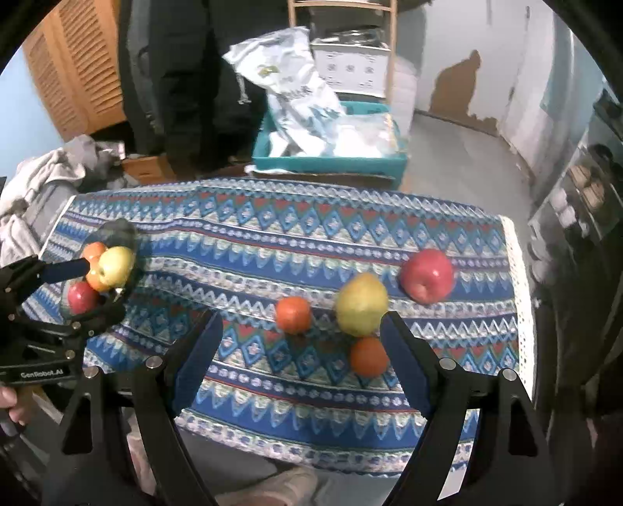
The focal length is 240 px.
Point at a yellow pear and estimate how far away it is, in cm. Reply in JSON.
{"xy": [362, 303], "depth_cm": 25.7}
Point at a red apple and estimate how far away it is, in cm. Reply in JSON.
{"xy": [427, 276], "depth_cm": 26.2}
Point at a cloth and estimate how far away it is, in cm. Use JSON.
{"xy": [232, 246], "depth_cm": 36.1}
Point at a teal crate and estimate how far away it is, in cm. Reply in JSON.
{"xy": [390, 166], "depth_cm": 48.3}
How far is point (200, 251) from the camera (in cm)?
35.1
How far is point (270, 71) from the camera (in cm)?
41.7
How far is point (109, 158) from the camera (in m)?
0.729
